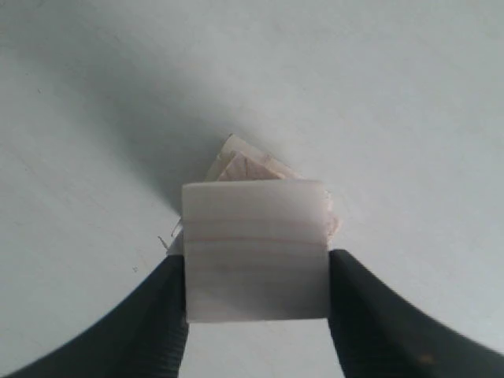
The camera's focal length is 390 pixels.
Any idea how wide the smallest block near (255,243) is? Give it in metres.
about 0.042m
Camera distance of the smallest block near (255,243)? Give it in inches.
about 4.4in
